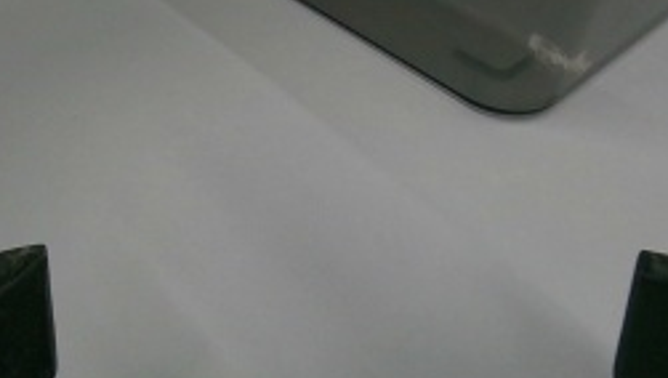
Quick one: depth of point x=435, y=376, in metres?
0.138 metres.

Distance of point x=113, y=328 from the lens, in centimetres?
14.2 centimetres.

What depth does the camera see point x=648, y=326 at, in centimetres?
8.8 centimetres.

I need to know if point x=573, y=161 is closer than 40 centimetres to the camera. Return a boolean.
True

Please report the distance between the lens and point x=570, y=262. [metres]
0.162 metres.

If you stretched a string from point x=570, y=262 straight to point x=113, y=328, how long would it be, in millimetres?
123 millimetres.

